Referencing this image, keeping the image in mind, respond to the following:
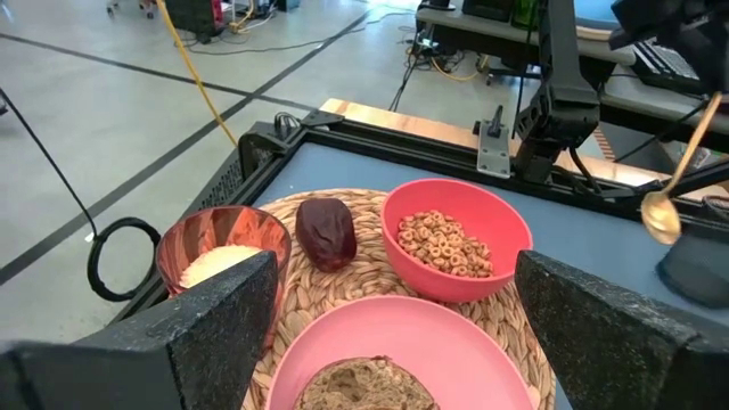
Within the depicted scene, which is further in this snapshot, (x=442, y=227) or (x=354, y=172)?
(x=354, y=172)

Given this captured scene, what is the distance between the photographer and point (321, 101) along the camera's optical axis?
8.795ft

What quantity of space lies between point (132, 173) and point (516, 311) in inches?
78.30

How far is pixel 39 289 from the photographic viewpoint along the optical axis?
1280 millimetres

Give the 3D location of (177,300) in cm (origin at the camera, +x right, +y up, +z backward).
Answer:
(-3.9, -1.9, -7.4)

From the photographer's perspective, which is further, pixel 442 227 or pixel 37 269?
pixel 37 269

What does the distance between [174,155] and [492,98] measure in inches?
95.82

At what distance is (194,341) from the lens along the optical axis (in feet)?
0.211

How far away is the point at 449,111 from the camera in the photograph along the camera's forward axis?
279.4 centimetres

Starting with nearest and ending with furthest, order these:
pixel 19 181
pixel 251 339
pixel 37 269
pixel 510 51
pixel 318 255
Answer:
pixel 251 339 → pixel 318 255 → pixel 510 51 → pixel 37 269 → pixel 19 181

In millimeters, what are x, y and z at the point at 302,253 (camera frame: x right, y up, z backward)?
(-72, -50, -409)

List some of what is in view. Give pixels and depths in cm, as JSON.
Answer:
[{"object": "plate", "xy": [399, 330], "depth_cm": 33.4}]

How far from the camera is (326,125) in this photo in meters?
0.626

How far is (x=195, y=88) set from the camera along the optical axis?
2.630 meters

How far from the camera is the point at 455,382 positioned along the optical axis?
0.309 meters

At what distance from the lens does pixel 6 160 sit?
180.5 centimetres

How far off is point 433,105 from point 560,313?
292.7cm
